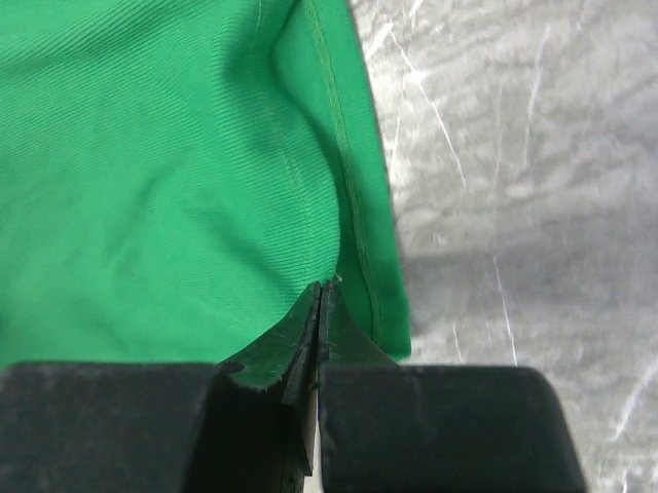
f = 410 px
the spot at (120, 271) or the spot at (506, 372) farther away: The spot at (120, 271).
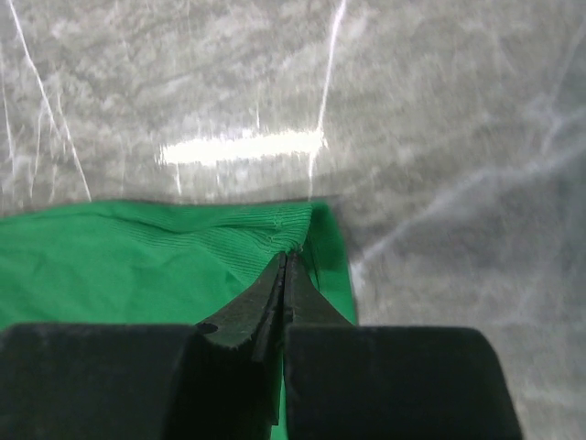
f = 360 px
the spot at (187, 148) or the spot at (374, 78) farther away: The spot at (187, 148).
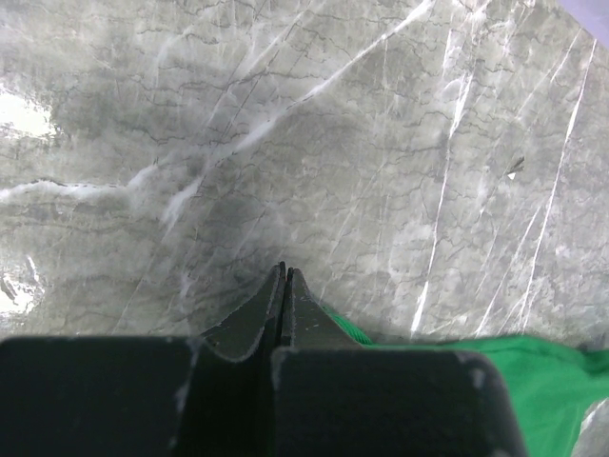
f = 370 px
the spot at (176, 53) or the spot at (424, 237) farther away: The spot at (424, 237).
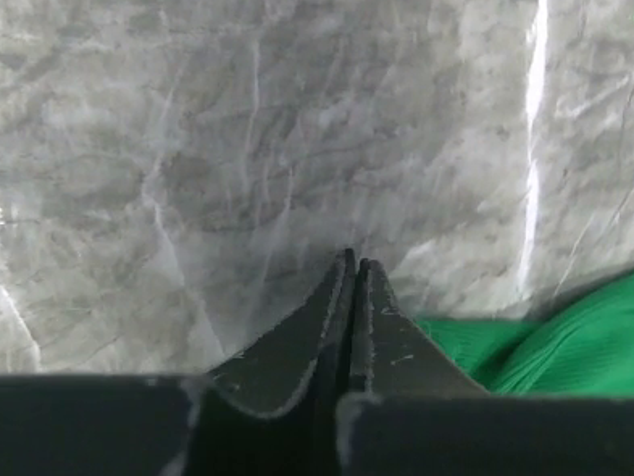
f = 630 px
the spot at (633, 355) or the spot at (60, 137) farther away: The spot at (633, 355).
